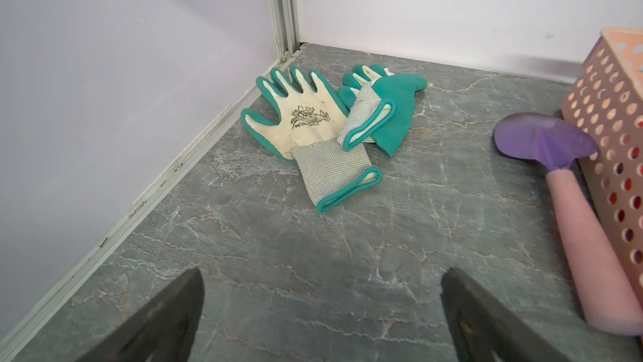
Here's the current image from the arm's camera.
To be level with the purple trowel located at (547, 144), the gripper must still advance 13.5 cm.
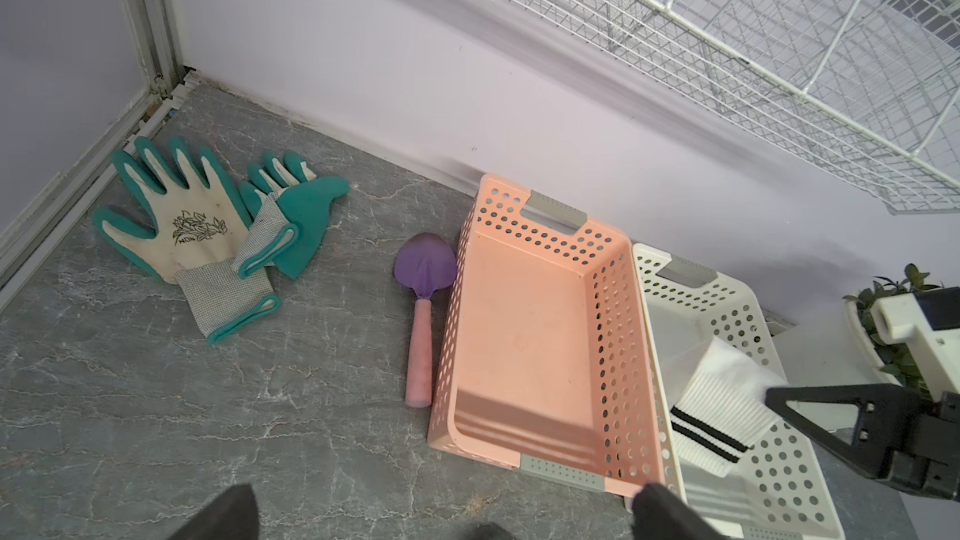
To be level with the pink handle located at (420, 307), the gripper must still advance 29.6 cm.
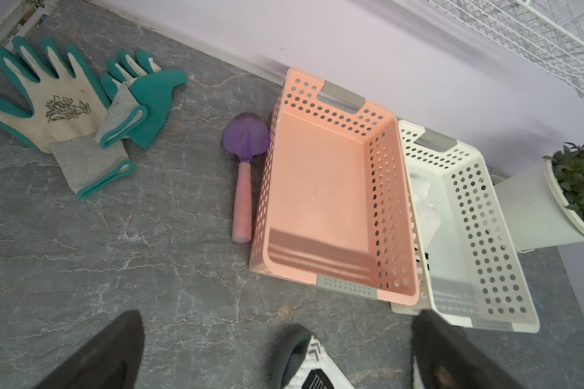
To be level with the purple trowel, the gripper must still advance 29.3 cm.
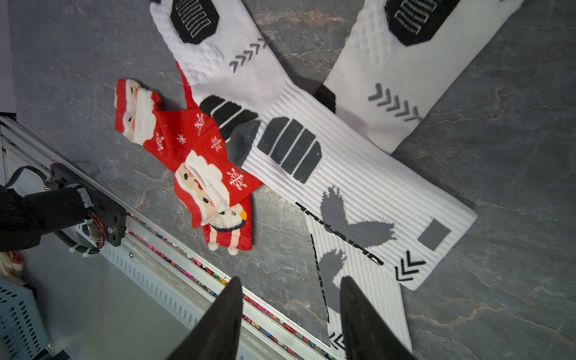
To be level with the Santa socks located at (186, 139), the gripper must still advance 18.1 cm.
